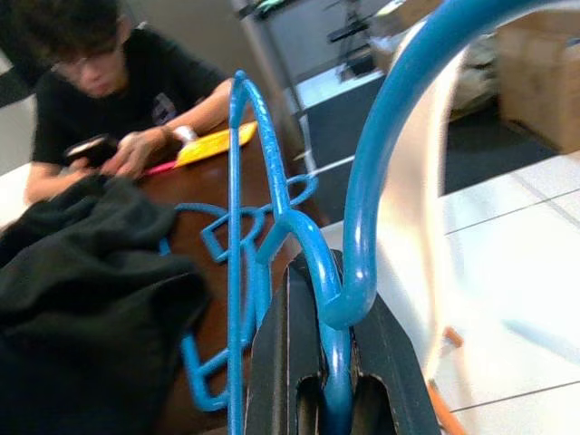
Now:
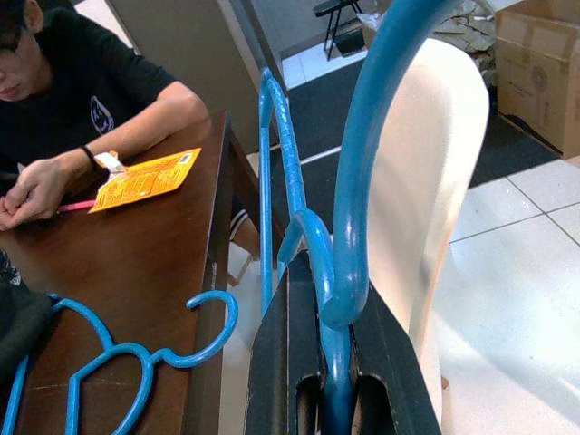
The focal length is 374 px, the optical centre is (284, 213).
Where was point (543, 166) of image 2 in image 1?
[546, 160]
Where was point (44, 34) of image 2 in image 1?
[126, 45]
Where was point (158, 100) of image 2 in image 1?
[213, 93]
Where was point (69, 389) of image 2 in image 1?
[206, 234]
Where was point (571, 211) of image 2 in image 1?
[573, 197]
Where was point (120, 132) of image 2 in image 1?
[187, 117]
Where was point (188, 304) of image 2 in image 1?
hidden
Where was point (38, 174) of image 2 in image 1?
[133, 143]
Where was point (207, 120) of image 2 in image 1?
hidden
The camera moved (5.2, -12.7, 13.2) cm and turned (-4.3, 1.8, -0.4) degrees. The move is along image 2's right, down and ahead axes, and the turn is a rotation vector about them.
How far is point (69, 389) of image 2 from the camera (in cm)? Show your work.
In image 1: (206, 234)
Lens distortion: small
With the camera's turn undone = (206, 234) rotated by (4.3, -1.8, 0.4) degrees = (194, 205)
Parallax in y = 205 − 389 = -184 px
Pixels from centre = 205 − 213 = -8 px
Depth = (focal length × move down − pixels from centre × move ahead) / parallax = (374 × (-12.7) − (-8) × 13.2) / (-184) = (-4749.8 − (-105.6)) / (-184) = -4644.2 / (-184) = 25.2 cm
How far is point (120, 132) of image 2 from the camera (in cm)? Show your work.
In image 1: (187, 117)
Lens distortion: small
With the camera's turn undone = (187, 117) rotated by (4.3, -1.8, 0.4) degrees = (173, 85)
Parallax in x = 173 − 120 = 53 px
Pixels from centre = 173 − 284 = -111 px
Depth = (focal length × move right − pixels from centre × move ahead) / parallax = (374 × 5.2 − (-111) × 13.2) / 53 = (1944.8 − (-1465.2)) / 53 = 3410 / 53 = 64.3 cm
